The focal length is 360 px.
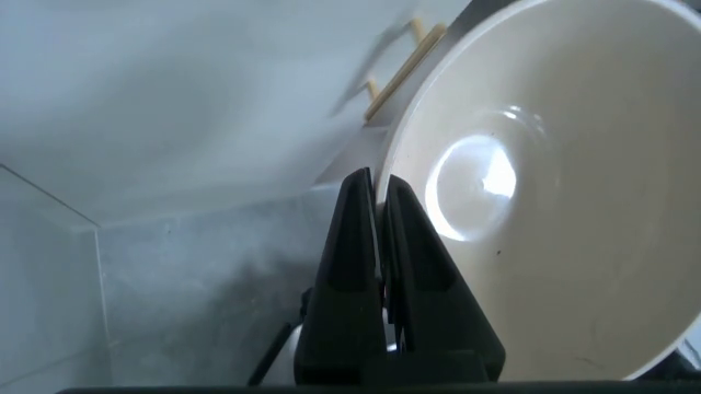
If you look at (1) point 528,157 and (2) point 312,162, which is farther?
(2) point 312,162

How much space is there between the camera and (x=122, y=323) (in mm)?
724

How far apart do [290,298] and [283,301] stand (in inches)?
0.77

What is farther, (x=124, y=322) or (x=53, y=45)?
(x=124, y=322)

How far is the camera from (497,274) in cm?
19.1

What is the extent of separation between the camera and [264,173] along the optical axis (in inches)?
23.61

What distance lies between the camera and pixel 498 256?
0.193m

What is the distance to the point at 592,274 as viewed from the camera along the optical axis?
0.584ft

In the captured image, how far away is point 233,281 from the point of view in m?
0.818

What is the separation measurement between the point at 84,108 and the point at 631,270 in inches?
15.31

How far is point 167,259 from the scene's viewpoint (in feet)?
2.541

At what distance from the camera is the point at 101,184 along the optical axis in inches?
17.86

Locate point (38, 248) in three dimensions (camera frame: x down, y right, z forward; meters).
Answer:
(0.063, -0.419, 0.478)

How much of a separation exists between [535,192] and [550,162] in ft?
0.056

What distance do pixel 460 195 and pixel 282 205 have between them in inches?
29.16

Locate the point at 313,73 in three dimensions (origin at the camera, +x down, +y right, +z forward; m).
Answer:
(-0.122, -0.034, 0.338)

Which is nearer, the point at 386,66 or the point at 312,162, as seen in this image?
the point at 386,66

